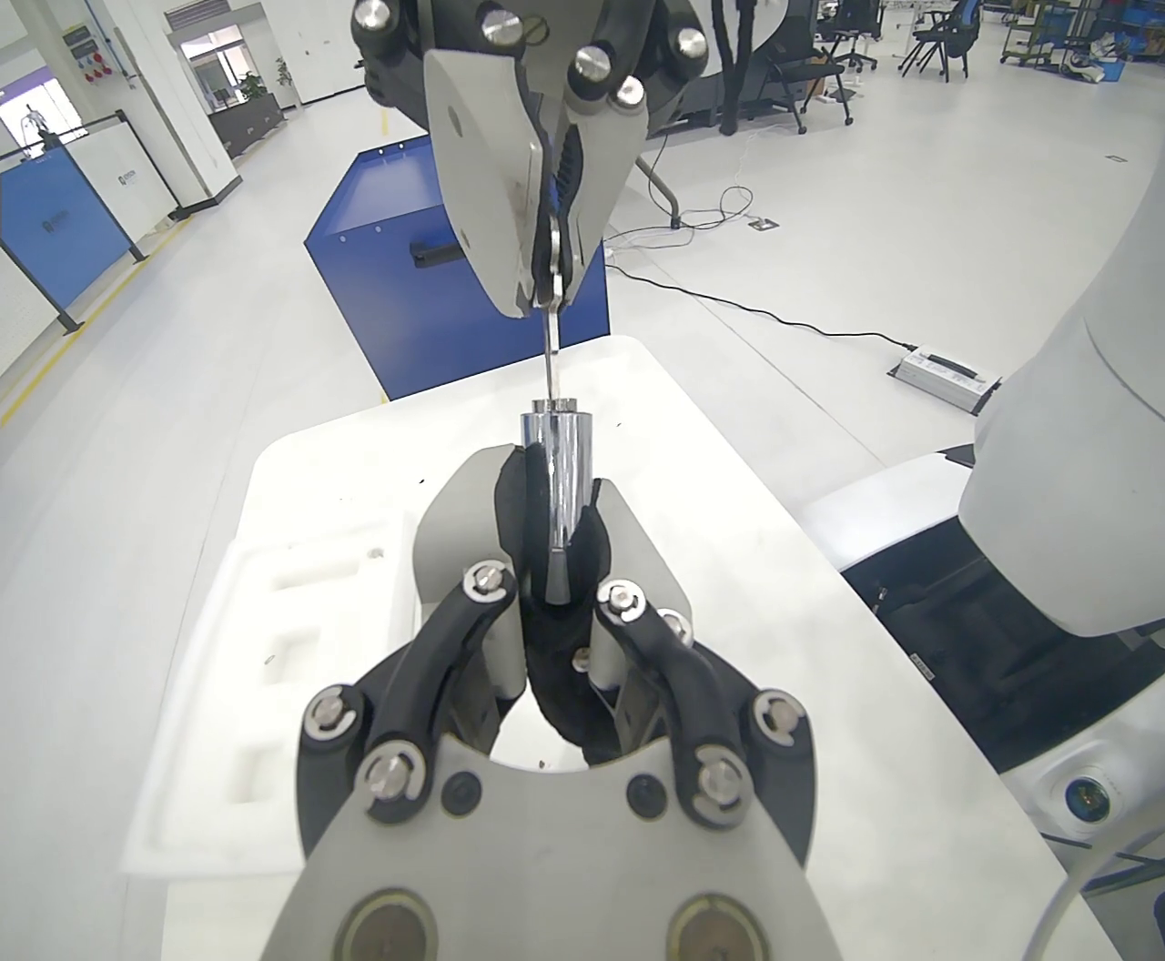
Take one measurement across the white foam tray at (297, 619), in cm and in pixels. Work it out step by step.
Physical size ≈ 29.1 cm
Opposite edges: (204, 876), (345, 531)
Size in pixels = √((345 − 204)² + (876 − 531)²) = 373 px
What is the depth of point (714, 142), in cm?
314.9
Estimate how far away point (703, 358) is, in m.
1.602
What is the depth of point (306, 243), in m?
0.567
